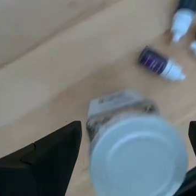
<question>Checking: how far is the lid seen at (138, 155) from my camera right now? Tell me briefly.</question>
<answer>I'd say 82 mm.</answer>
